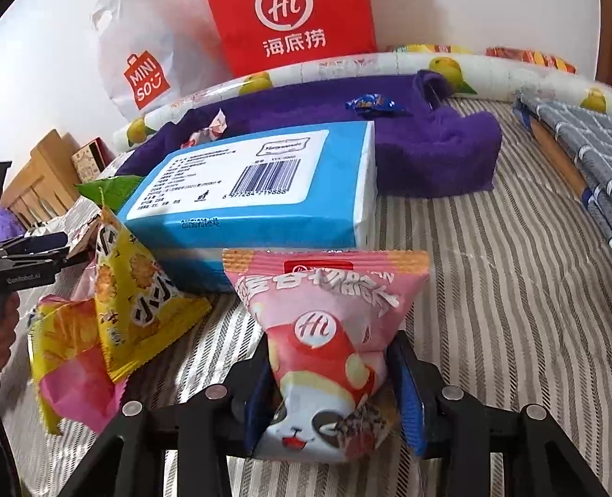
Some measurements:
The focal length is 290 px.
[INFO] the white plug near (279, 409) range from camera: no white plug in this image
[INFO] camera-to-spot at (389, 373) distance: 3.7 in
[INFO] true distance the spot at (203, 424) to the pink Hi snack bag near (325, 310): 1.9 in
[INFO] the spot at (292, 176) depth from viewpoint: 4.9 in
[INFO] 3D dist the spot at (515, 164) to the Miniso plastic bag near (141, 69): 21.8 in
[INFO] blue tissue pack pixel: (255, 188)
